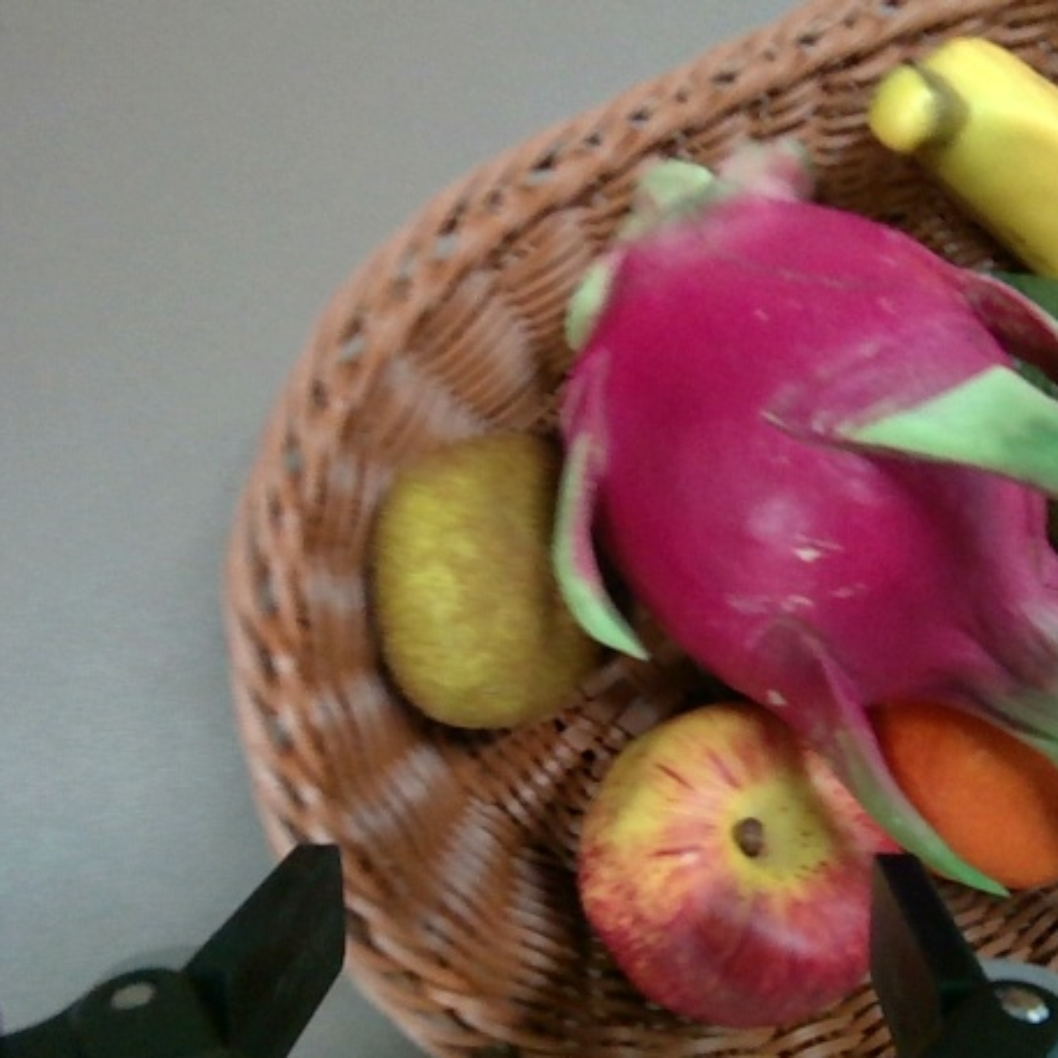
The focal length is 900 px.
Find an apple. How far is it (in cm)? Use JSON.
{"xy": [728, 850], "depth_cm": 18.6}
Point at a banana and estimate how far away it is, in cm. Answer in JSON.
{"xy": [989, 126], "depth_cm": 21.0}
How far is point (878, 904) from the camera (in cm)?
14.4
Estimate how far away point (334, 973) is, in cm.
14.7
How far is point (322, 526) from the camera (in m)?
0.19
